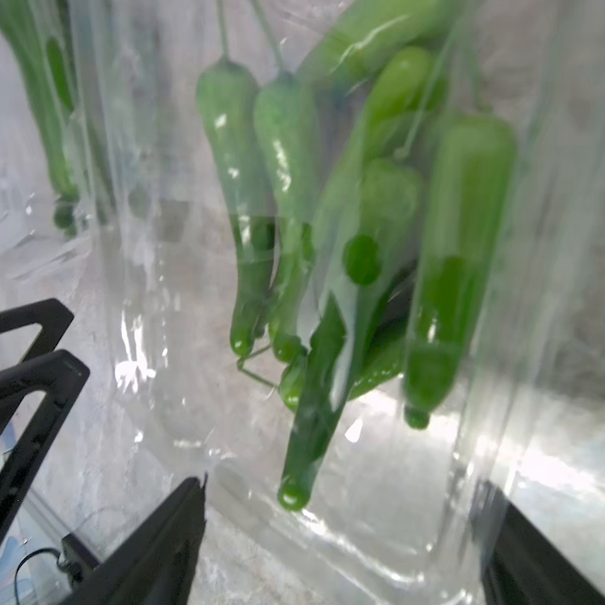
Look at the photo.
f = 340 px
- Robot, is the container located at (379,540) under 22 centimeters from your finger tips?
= Yep.
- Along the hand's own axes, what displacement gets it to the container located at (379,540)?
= Right: 1.6 centimeters / down: 8.8 centimeters / forward: 4.0 centimeters.
